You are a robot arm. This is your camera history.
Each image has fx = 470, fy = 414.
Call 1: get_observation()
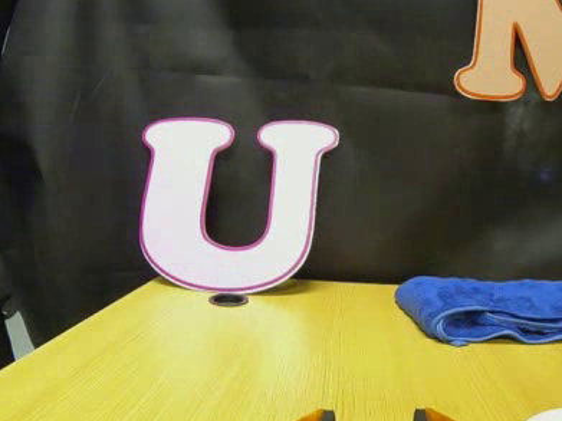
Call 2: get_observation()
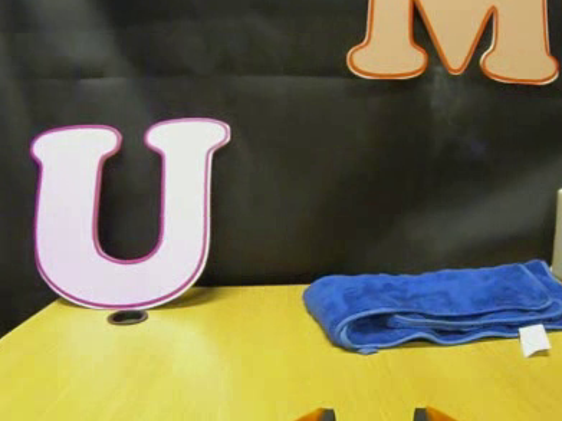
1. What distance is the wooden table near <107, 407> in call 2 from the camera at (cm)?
Depth: 33.8cm.
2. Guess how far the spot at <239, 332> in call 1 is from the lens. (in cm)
That's 51.3cm.
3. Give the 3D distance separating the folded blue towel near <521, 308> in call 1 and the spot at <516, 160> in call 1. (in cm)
Roughly 28.5cm.
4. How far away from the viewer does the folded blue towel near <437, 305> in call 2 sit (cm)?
48.8cm, roughly.
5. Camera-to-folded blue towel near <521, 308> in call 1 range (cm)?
50.0cm from the camera.
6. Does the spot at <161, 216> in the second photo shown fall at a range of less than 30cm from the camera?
No
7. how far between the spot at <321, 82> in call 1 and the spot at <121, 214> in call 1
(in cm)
I get 39.0cm.
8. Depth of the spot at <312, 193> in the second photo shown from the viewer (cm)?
It's about 66.5cm away.
